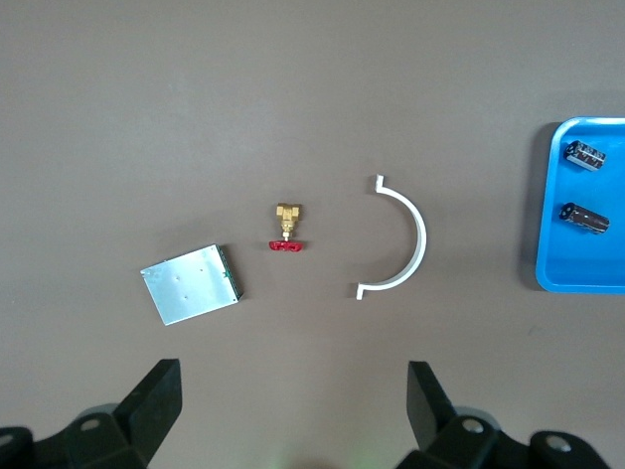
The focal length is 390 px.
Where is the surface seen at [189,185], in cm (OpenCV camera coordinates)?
(-19.6, -7.8, 61.5)

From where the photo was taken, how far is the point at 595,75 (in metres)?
0.559

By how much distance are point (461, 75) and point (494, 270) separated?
30.9cm

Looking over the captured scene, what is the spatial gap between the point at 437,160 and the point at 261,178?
0.901 ft

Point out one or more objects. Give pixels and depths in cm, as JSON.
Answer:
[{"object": "capacitor", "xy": [582, 218], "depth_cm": 56.2}]

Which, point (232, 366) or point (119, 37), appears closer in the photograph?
point (119, 37)

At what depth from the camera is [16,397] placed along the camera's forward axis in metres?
0.696

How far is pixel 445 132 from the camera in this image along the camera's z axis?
583 mm

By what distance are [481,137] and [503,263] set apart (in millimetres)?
205

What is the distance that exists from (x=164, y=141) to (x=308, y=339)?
397 millimetres

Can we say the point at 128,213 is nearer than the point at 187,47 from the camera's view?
No

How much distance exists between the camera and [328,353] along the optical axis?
65.6 centimetres

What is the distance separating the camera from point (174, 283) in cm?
60.6

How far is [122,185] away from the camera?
620 millimetres

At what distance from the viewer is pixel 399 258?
62.1cm

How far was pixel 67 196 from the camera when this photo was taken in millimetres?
627

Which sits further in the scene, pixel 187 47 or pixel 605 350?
pixel 605 350

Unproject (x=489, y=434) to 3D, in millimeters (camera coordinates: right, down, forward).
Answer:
(47, 53, 100)
